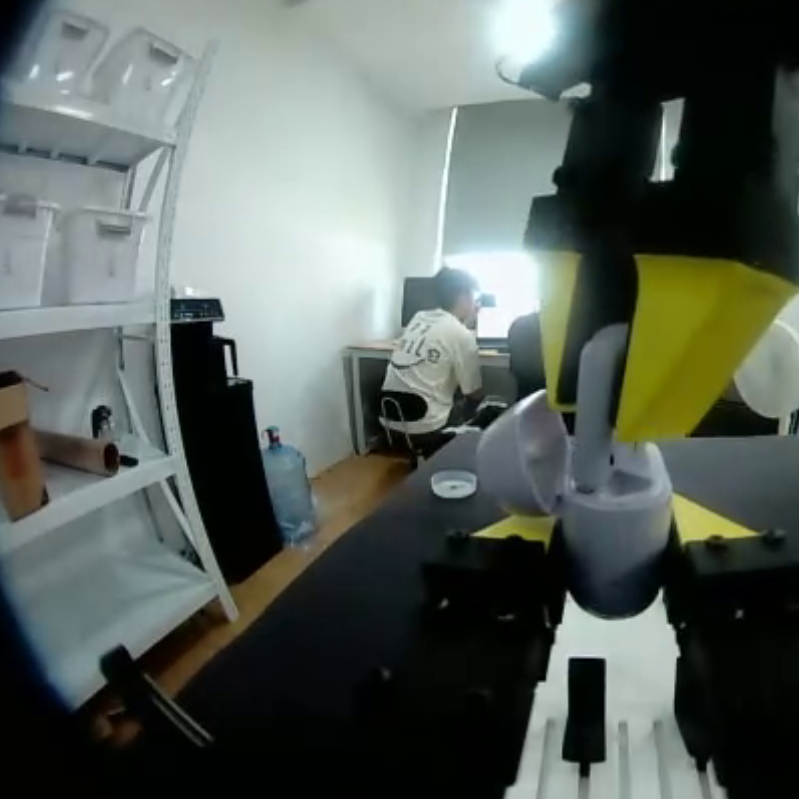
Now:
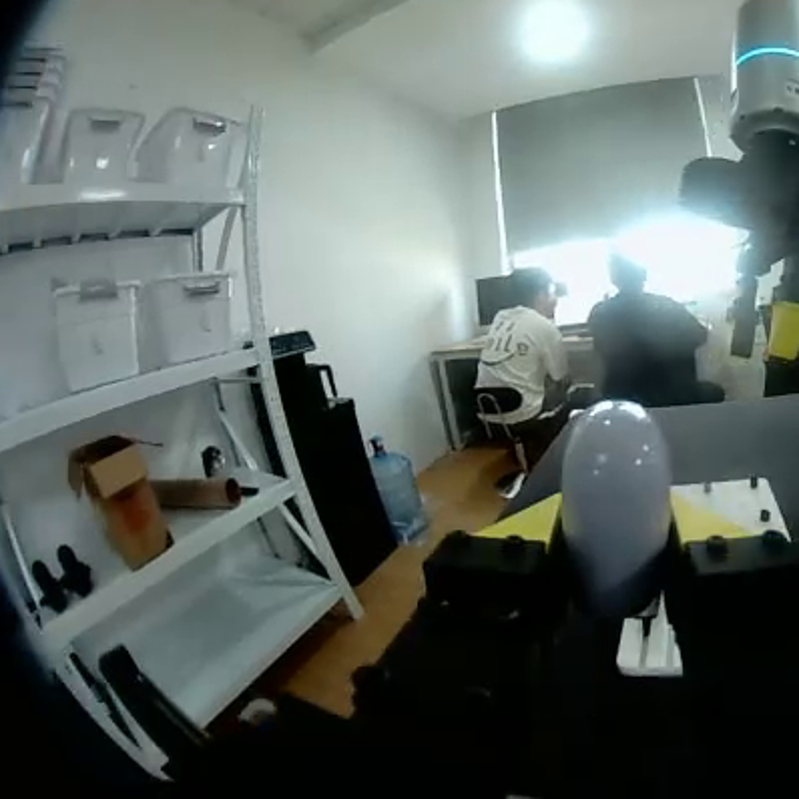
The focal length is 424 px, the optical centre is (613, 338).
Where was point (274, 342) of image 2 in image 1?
[181, 304]
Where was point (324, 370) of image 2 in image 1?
[228, 345]
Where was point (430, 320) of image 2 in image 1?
[352, 312]
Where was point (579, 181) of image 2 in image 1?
[525, 192]
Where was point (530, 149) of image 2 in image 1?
[485, 151]
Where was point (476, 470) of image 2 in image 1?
[373, 478]
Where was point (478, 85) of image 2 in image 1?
[443, 77]
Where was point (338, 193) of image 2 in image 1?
[280, 161]
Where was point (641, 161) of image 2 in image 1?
hidden
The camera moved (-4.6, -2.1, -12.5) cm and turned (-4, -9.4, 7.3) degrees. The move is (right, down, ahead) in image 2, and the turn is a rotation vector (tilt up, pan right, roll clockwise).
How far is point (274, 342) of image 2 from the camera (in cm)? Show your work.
Match in image 1: (181, 304)
Lens distortion: too large to triangulate
Estimated depth ~ 121.5 cm
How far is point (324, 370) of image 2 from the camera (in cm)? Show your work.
Match in image 1: (228, 345)
Lens distortion: too large to triangulate
Estimated depth ~ 141.5 cm
